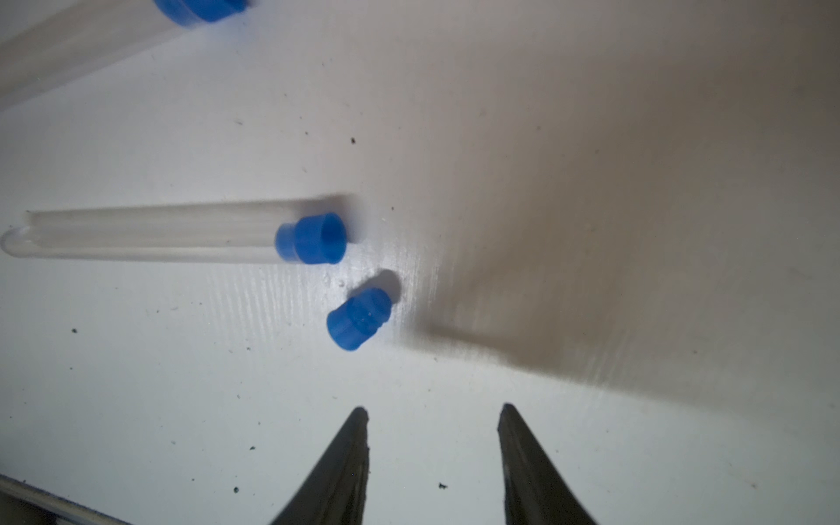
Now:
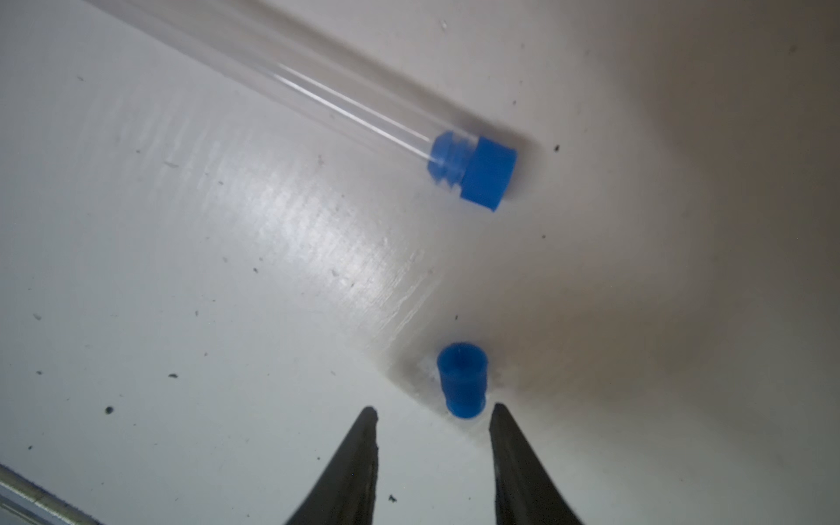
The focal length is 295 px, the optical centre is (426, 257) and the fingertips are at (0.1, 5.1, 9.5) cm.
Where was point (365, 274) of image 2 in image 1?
[304, 314]
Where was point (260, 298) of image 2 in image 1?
[263, 365]
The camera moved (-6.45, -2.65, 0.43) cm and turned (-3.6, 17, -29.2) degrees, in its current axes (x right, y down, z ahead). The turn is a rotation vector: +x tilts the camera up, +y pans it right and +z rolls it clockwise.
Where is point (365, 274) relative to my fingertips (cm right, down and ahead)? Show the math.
In image 1: (304, 314)
Lens distortion: small
Corrected for the turn = (304, 314) rotated by (3.6, -17, 29.2) degrees = (177, 201)
Shift in x = 177 − 365 = -188 px
Pixels from centre = 177 − 426 = -249 px
Depth = (focal length × move right − pixels from centre × move ahead) / shift = (295 × (-6.45) − (-249) × 0.43) / (-188) = (-1902.75 − (-107.07)) / (-188) = -1795.68 / (-188) = 9.6 cm
Right of the camera = (x − centre x) × depth / focal length = (365 − 426) × 9.6 / 295 = -2.0 cm
Down from the camera = (y − centre y) × depth / focal length = (274 − 257) × 9.6 / 295 = 0.6 cm
From the fingertips = (right, down, depth) − fingertips = (-2.0, 0.6, 9.6) − (0.1, 5.1, 9.5) = (-2.1, -4.5, 0.1) cm
Between the fingers? no
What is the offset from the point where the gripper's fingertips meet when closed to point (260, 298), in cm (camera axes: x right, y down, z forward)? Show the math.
In image 1: (263, 365)
Lens distortion: small
Corrected for the turn = (263, 365) rotated by (3.6, -17, 29.2) degrees = (88, 229)
Shift in x = 88 − 260 = -172 px
Pixels from centre = 88 − 426 = -338 px
Depth = (focal length × move right − pixels from centre × move ahead) / shift = (295 × (-6.45) − (-338) × 0.43) / (-172) = (-1902.75 − (-145.34)) / (-172) = -1757.41 / (-172) = 10.2 cm
Right of the camera = (x − centre x) × depth / focal length = (260 − 426) × 10.2 / 295 = -5.7 cm
Down from the camera = (y − centre y) × depth / focal length = (298 − 257) × 10.2 / 295 = 1.4 cm
From the fingertips = (right, down, depth) − fingertips = (-5.7, 1.4, 10.2) − (0.1, 5.1, 9.5) = (-5.8, -3.7, 0.7) cm
Between the fingers? no
